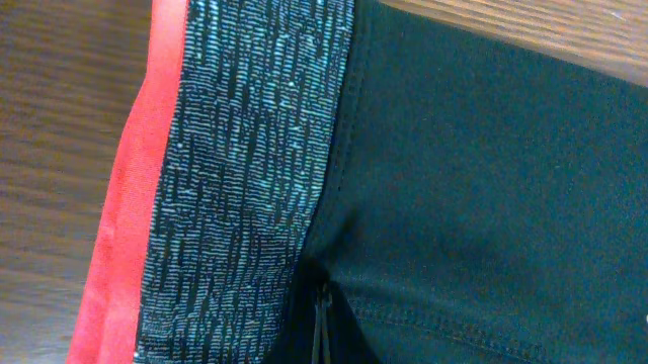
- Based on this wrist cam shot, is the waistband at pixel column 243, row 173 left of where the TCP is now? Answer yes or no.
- Yes
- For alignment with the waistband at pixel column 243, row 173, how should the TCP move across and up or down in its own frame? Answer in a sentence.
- To center the waistband at pixel column 243, row 173 on the tool axis, the gripper moves 0.023 m left and 0.032 m up.
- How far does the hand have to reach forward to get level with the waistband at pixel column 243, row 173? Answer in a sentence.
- The waistband at pixel column 243, row 173 lies ahead of the gripper tips, along the gripper axis, by 0.017 m.
